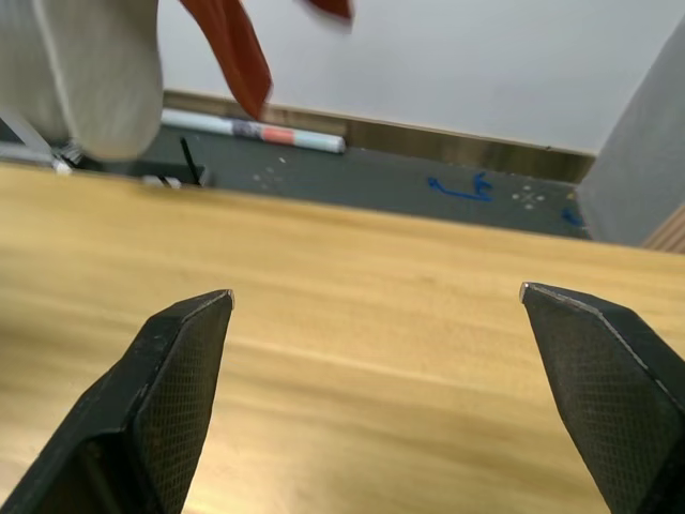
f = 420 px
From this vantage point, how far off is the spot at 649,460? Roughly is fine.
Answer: 0.06 m
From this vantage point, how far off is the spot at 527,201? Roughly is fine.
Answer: 1.04 m
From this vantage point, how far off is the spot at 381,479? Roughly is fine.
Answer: 0.17 m
